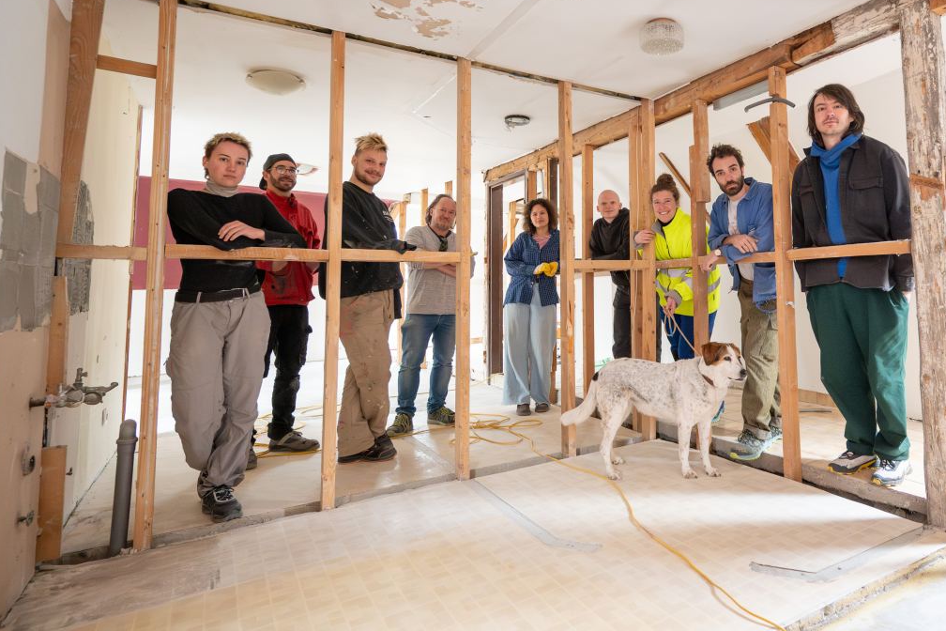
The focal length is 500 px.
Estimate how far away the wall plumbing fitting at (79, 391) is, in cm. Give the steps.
Edges: (30, 399), (115, 388)
Physical span ≈ 29.1 cm
Apparent span = sqrt((115 - 30)^2 + (399 - 388)^2) = 86 px
Depth = focal length * physical span / apparent span = 500 * 29.1 / 86 = 169.2 cm
